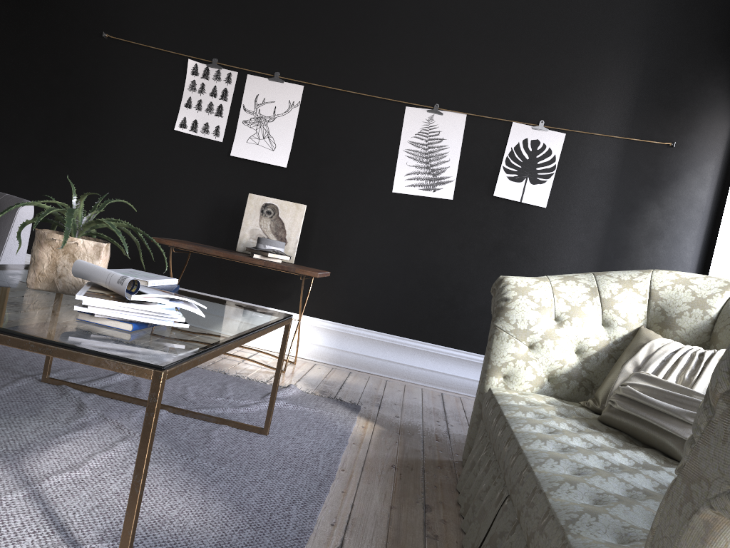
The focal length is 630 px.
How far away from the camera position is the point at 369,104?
485cm

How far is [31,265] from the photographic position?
204 centimetres

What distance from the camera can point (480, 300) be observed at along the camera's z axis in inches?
190

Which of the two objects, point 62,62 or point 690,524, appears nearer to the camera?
point 690,524

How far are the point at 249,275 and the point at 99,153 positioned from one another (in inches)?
61.2

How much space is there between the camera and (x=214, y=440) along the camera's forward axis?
2.64 meters

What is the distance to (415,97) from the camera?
4.82 m

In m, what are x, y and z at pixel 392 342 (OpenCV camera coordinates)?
(0.21, 0.43, 4.88)

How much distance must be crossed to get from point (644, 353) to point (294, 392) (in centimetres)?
194

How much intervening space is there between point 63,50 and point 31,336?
14.6 feet

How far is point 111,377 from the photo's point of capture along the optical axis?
320 centimetres

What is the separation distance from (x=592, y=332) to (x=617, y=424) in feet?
2.21

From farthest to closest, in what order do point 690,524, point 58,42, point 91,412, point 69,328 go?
point 58,42 → point 91,412 → point 69,328 → point 690,524

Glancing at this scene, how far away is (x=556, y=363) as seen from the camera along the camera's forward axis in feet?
9.61

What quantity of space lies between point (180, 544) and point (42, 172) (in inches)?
168

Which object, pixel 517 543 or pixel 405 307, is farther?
pixel 405 307

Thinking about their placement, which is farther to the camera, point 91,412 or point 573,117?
point 573,117

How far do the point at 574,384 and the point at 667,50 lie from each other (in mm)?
3066

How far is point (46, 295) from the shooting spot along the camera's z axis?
199cm

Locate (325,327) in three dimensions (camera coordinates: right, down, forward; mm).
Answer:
(-308, 315, 4925)

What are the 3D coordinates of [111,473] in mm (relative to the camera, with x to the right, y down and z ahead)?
(-850, 626, 2121)

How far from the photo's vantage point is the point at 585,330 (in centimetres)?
294

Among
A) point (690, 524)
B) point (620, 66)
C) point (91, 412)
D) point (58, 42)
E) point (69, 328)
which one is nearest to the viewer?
point (690, 524)
